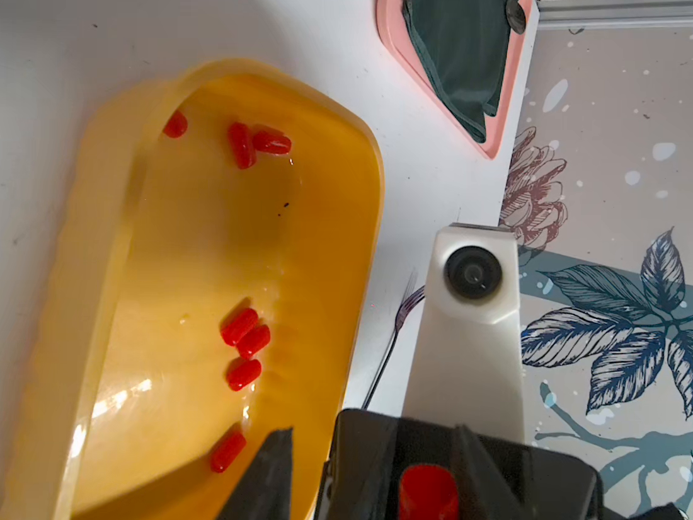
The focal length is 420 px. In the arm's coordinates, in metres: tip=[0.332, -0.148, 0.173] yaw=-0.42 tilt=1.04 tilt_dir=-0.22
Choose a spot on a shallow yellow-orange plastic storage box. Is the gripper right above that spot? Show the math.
Shallow yellow-orange plastic storage box: pixel (188, 236)
Spot straight below the gripper: (43, 278)
Offset right in the picture ~ 0.065 m
Offset up in the picture ~ -0.004 m
Picture right, in the arm's axes = (cos(yaw), sin(yaw)) = (cos(-0.42), sin(-0.42)) = (0.913, -0.408)
Picture up, in the arm's axes = (-sin(yaw), cos(yaw)) = (0.408, 0.913)
Move = offset right * picture right + offset up * picture up = 0.065 * (0.913, -0.408) + (-0.004) * (0.408, 0.913) = (0.058, -0.030) m
New position = tip + move = (0.332, -0.148) + (0.058, -0.030) = (0.390, -0.178) m
Length of the move = sqrt(0.058**2 + (-0.030)**2) = 0.065 m
Lined up (within 0.02 m)? 0.065 >= 0.02, so no
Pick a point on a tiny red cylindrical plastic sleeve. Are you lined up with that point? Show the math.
Tiny red cylindrical plastic sleeve: pixel (247, 370)
Spot straight below the gripper: (43, 278)
Offset right in the picture ~ 0.091 m
Offset up in the picture ~ -0.098 m
Picture right, in the arm's axes = (cos(yaw), sin(yaw)) = (cos(-0.42), sin(-0.42)) = (0.913, -0.408)
Picture up, in the arm's axes = (-sin(yaw), cos(yaw)) = (0.408, 0.913)
Move = offset right * picture right + offset up * picture up = 0.091 * (0.913, -0.408) + (-0.098) * (0.408, 0.913) = (0.043, -0.127) m
New position = tip + move = (0.332, -0.148) + (0.043, -0.127) = (0.375, -0.275) m
Length of the move = sqrt(0.043**2 + (-0.127)**2) = 0.134 m
Lined up (within 0.02 m)? 0.134 >= 0.02, so no
